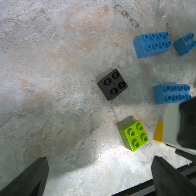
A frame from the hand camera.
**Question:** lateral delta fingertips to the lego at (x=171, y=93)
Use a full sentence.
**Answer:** Compared with the fingertips, the lego at (x=171, y=93) sits off to the side by 4.9in to the right.

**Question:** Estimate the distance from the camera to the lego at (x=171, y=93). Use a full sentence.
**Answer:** Judging by eye, the lego at (x=171, y=93) is 7.5in from the camera.

